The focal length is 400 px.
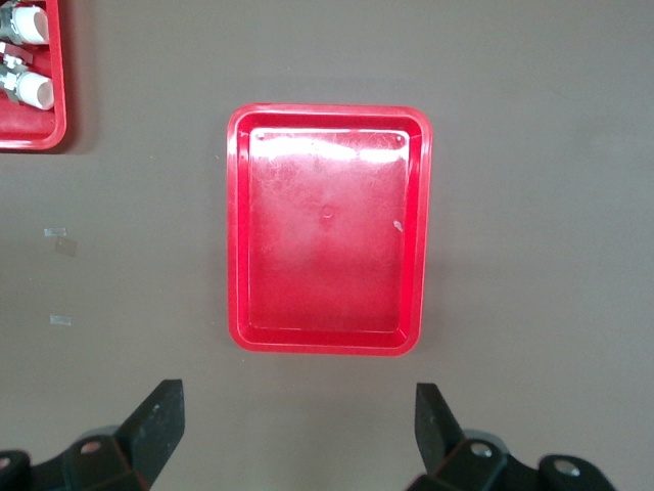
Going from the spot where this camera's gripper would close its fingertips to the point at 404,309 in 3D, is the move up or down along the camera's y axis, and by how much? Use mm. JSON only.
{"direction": "down", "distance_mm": 28}

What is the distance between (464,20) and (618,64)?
0.212m

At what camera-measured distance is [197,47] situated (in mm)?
527

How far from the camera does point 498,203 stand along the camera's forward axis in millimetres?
545

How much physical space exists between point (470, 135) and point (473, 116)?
0.026 meters

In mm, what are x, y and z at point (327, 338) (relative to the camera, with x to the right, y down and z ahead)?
(-3, 129, 563)

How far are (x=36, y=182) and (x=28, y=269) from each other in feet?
0.422

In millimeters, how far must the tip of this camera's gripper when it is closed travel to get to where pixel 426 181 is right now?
407

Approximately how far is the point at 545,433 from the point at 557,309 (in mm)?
192

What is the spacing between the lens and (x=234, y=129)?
510 millimetres

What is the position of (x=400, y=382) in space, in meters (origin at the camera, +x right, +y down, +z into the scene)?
(0.104, 0.200, 0.584)

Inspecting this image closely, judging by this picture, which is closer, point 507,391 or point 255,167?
point 255,167

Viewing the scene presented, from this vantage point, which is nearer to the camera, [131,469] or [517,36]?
[131,469]

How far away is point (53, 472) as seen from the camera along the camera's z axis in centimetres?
10.2

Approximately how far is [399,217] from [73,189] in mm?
463

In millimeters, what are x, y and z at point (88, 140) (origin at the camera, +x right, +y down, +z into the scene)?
(-337, -148, 547)

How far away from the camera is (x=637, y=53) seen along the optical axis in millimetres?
514

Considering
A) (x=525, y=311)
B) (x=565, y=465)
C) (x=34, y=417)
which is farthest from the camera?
(x=34, y=417)

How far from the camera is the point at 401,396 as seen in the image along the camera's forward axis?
58.8 cm

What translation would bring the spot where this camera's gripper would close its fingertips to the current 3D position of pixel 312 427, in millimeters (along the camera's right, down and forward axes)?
(-16, 213, 434)

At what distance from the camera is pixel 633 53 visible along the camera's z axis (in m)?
0.514

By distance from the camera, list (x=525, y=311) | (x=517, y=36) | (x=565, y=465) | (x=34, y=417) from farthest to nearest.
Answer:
(x=34, y=417) → (x=525, y=311) → (x=517, y=36) → (x=565, y=465)

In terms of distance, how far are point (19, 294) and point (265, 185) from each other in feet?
1.319

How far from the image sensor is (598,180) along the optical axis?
538 millimetres

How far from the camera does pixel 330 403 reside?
59.2 centimetres

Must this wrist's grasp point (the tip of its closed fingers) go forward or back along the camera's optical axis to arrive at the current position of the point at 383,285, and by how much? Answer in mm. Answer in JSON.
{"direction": "forward", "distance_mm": 399}

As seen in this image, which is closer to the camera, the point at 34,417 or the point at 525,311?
the point at 525,311
